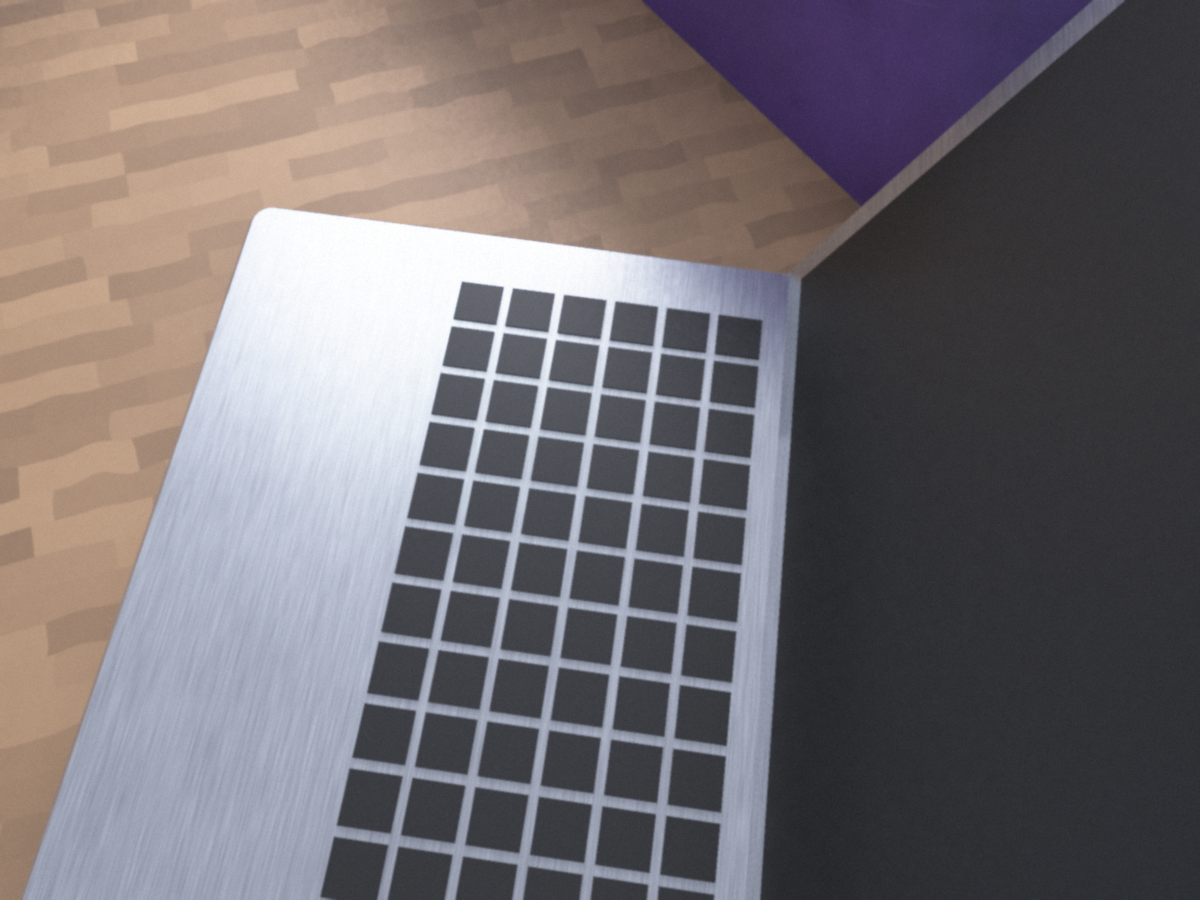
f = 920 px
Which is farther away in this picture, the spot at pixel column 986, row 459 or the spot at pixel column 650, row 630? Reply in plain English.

I'd go with the spot at pixel column 650, row 630.

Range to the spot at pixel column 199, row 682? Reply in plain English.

Approximately 28.3 cm.

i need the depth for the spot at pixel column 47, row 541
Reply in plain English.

The camera is 31.1 cm from the spot at pixel column 47, row 541.

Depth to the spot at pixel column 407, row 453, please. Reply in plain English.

The camera is 31.3 cm from the spot at pixel column 407, row 453.

